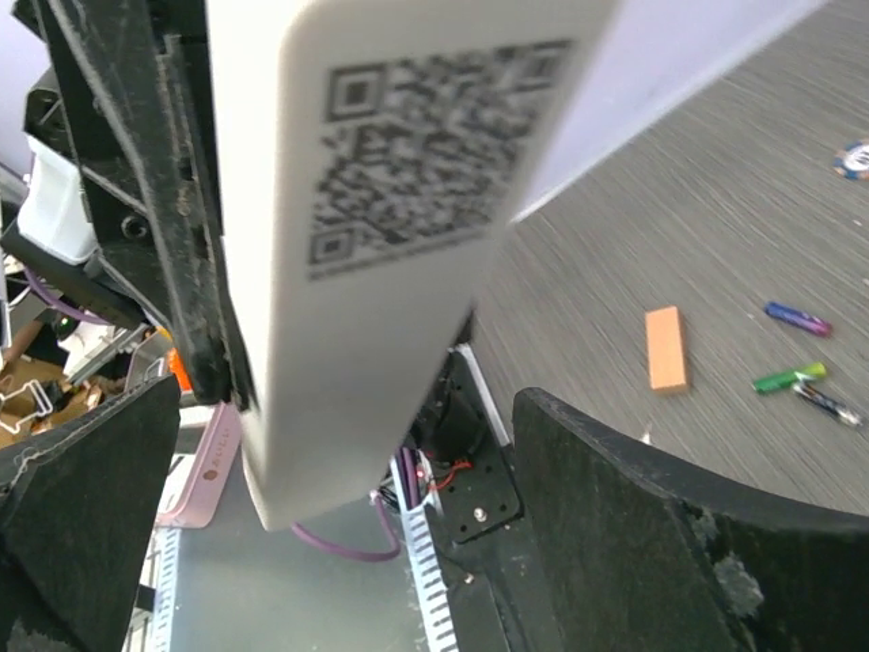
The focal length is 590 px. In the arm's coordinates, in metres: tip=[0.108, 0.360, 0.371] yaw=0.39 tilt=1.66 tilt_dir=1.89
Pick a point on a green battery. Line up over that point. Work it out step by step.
Green battery: at (814, 372)
Going straight down, the gripper lands: below the picture
Error right in the picture ~ 0.137 m
Error up in the picture ~ 0.172 m
Picture right, in the arm's axes = (cos(yaw), sin(yaw)) = (cos(0.39), sin(0.39)) = (0.925, 0.380)
Picture up, in the arm's axes = (-sin(yaw), cos(yaw)) = (-0.380, 0.925)
Move = error right * picture right + error up * picture up = 0.137 * (0.925, 0.380) + 0.172 * (-0.380, 0.925) = (0.061, 0.211) m
Goal = tip + move = (0.108, 0.360) + (0.061, 0.211) = (0.169, 0.571) m
Distance to move = sqrt(0.061**2 + 0.211**2) = 0.220 m
Lined up before the move (within 0.02 m)? 0.220 >= 0.02, so no
